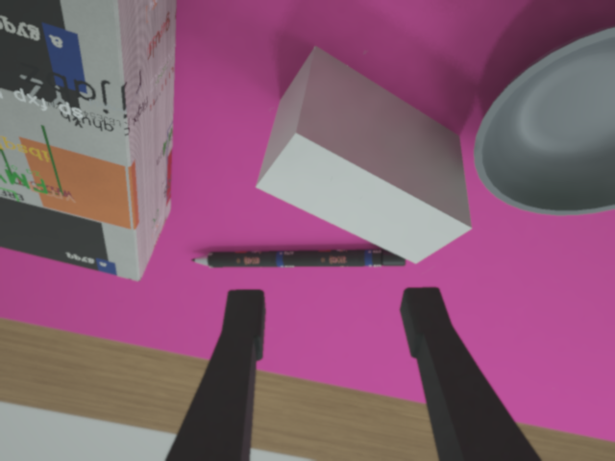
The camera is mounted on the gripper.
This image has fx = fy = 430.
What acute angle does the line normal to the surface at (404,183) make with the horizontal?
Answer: 0 deg
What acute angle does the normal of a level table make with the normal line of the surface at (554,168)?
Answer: 40 deg
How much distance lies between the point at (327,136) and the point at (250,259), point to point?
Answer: 0.148 m
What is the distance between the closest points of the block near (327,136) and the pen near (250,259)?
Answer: 0.057 m
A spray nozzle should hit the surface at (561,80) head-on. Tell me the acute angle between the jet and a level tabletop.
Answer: 90 deg
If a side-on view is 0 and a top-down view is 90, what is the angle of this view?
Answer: 38 deg
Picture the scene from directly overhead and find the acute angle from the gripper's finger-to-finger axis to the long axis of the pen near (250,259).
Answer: 13 deg
